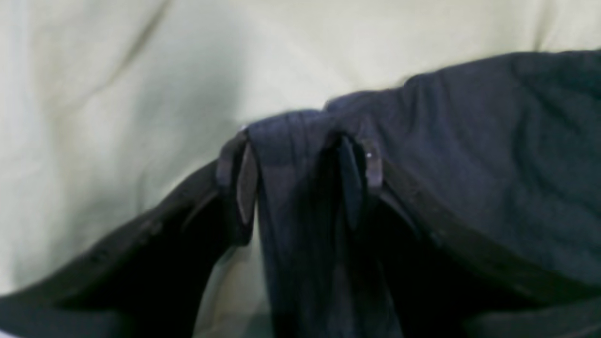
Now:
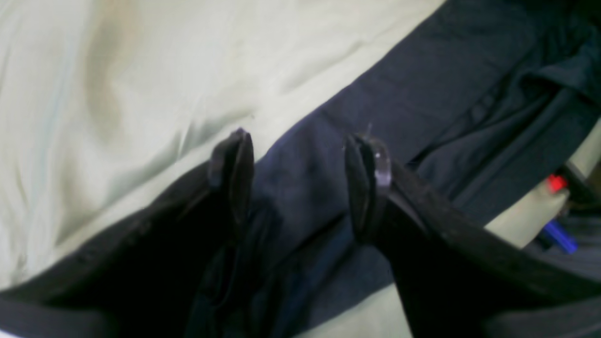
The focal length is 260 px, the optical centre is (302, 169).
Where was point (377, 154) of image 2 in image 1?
on the gripper
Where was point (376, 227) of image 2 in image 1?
on the gripper
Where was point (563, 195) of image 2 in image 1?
out of view
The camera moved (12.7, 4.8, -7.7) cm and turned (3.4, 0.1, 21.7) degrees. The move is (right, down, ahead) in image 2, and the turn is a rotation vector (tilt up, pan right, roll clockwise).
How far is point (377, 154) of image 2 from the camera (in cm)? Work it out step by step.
In image 1: it moves with the camera, so can't triangulate
Estimated depth ≈ 8.0 cm
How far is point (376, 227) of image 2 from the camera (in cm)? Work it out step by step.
In image 1: it moves with the camera, so can't triangulate
Estimated depth ≈ 8.6 cm
